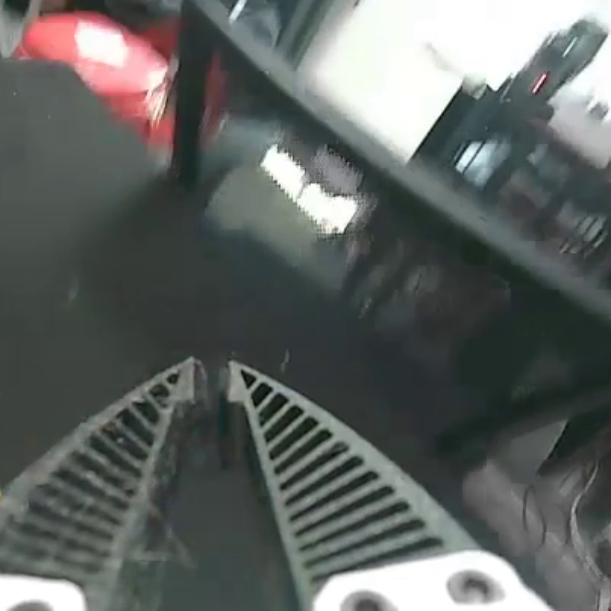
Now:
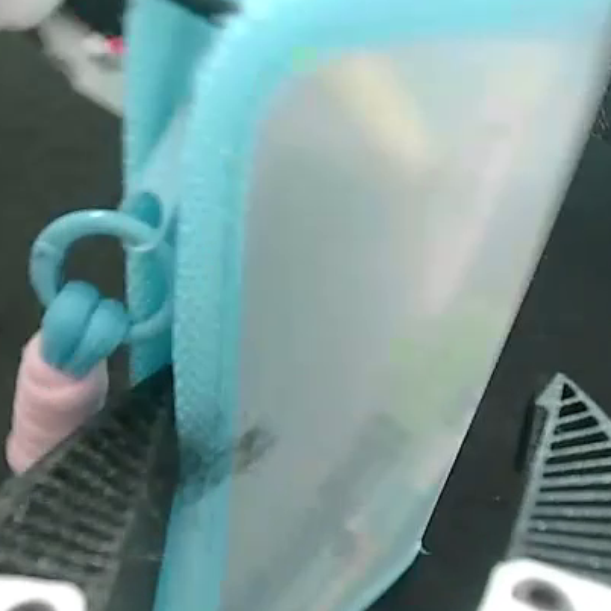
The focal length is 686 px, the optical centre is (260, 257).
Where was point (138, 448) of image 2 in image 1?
on the gripper
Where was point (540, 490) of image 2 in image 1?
on the gripper
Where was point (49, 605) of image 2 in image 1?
on the gripper
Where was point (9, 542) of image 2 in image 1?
on the gripper
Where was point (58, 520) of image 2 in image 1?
on the gripper
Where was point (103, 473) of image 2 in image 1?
on the gripper
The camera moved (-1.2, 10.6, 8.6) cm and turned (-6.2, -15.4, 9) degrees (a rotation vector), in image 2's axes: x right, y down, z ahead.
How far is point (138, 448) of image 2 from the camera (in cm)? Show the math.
Match in image 1: it moves with the camera, so can't triangulate
Depth by eye ≈ 10.5 cm
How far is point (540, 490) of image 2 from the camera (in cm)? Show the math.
Match in image 1: it moves with the camera, so can't triangulate
Depth by eye ≈ 9.3 cm
